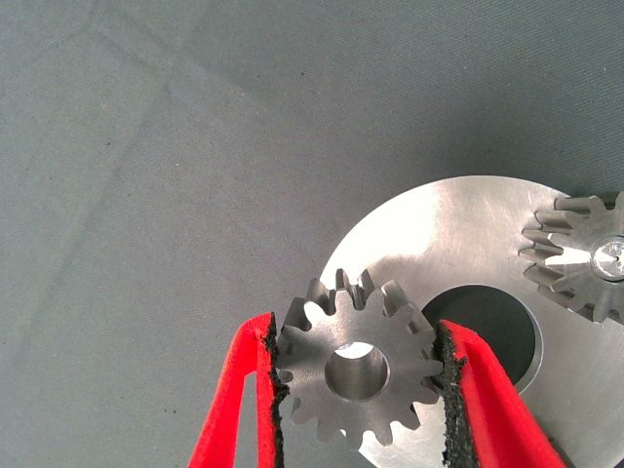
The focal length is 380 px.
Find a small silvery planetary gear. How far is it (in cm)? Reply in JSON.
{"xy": [354, 363], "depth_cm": 9.7}
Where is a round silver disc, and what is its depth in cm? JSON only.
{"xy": [447, 234], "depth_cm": 14.9}
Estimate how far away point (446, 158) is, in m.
0.154
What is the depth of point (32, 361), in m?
0.199
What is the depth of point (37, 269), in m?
0.194
